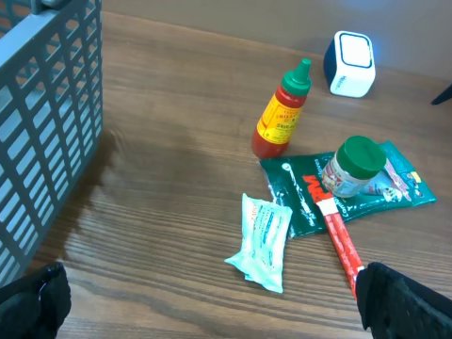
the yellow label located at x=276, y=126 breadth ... 5 centimeters
